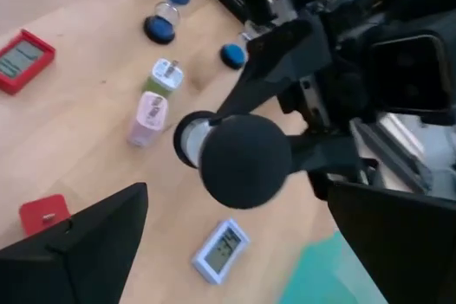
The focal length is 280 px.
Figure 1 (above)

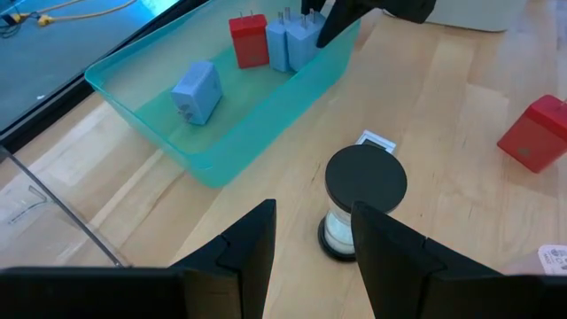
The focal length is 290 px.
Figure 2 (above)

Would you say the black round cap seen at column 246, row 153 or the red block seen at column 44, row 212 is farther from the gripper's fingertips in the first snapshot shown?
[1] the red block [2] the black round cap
[1] the red block
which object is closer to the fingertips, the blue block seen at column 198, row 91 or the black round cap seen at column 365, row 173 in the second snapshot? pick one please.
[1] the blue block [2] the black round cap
[2] the black round cap
